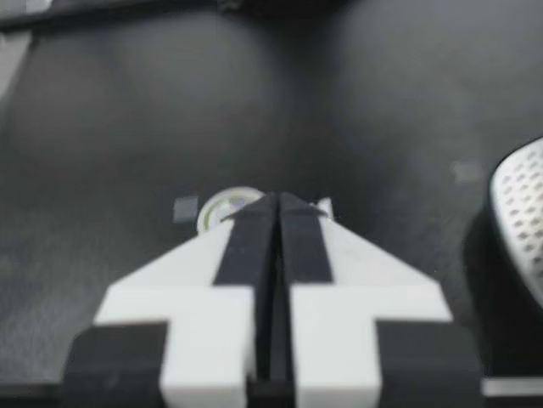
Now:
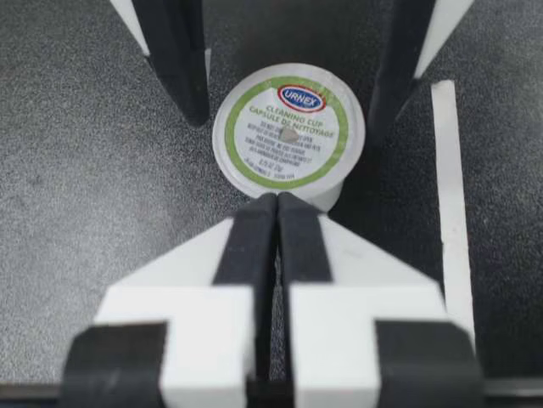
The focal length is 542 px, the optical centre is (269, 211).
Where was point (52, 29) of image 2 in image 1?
[107, 192]
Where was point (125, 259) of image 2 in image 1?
hidden
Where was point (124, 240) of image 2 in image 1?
hidden
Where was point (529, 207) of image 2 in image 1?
hidden
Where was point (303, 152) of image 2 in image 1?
hidden
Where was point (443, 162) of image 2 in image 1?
hidden
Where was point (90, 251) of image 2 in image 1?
hidden
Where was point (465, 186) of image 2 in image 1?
hidden
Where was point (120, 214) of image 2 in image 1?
hidden
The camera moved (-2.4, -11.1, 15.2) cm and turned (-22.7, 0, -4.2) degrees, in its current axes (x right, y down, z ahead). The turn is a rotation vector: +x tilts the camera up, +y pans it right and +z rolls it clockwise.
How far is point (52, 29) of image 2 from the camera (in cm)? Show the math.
Same point in image 1: (107, 192)
Lens distortion: small
Corrected for the turn = (107, 192) rotated by (22.7, 0, 4.2) degrees = (101, -52)
Shift in y = -52 - 29 = -81 px
Pixels from centre = -52 - 211 = -263 px
Depth = (focal length · move down - pixels from centre · move ahead) / shift = (542 · (-11.1) - (-263) · 15.2) / (-81) = (-6016.2 - (-3997.6)) / (-81) = -2018.6 / (-81) = 24.9 cm
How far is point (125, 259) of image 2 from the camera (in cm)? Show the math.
Same point in image 1: hidden, so can't triangulate
Depth by eye ≈ 20.7 cm
